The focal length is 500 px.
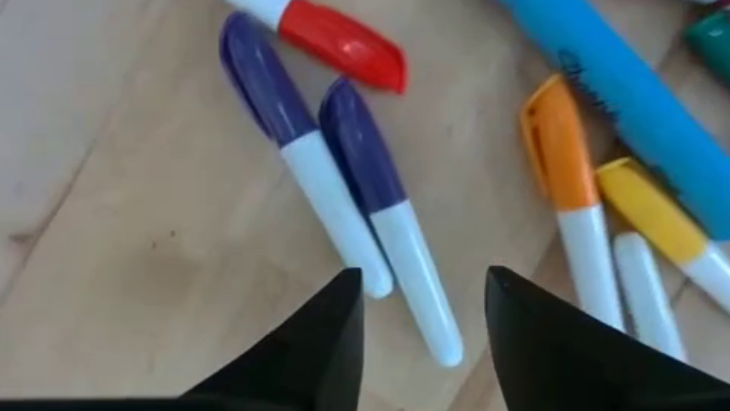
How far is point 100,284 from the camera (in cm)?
14.6

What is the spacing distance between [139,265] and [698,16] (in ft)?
0.592

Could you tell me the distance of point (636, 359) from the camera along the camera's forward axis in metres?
0.066

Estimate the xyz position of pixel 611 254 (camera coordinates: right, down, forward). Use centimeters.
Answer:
(7.5, 1.5, 14.6)

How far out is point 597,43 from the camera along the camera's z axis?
0.129 metres

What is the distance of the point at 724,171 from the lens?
131 millimetres

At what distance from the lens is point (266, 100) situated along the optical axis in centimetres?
13.6

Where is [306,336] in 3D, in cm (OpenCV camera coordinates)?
(-0.9, 2.0, 7.5)

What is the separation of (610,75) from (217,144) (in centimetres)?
11.0

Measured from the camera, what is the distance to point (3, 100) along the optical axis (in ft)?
0.468

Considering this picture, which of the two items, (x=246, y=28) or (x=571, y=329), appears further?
(x=246, y=28)

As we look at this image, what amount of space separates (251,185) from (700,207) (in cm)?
12.8

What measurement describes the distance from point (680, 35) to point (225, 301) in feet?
0.513

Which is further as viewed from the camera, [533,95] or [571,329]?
[533,95]

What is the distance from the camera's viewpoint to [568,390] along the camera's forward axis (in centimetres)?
7.2

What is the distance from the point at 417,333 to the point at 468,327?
0.015 metres

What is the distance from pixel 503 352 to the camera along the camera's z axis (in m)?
0.099

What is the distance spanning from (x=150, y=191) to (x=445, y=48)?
9.4cm

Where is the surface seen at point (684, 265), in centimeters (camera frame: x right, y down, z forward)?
(9.4, 1.7, 14.0)

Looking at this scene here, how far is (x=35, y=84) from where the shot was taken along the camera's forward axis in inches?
5.61
